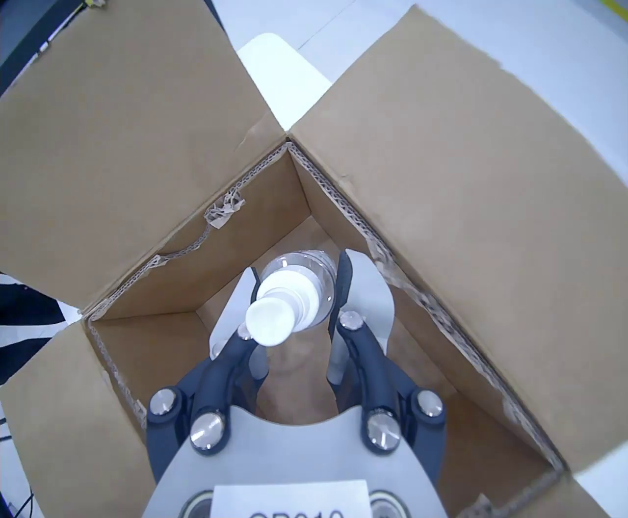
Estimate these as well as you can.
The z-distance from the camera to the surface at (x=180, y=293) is 11 inches.
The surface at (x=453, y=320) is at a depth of 6 inches.
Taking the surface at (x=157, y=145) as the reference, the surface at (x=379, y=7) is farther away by 37 inches.
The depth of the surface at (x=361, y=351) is 3 inches.
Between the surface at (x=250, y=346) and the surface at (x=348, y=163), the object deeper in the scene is the surface at (x=348, y=163).
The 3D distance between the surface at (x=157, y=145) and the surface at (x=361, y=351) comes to 7 inches.
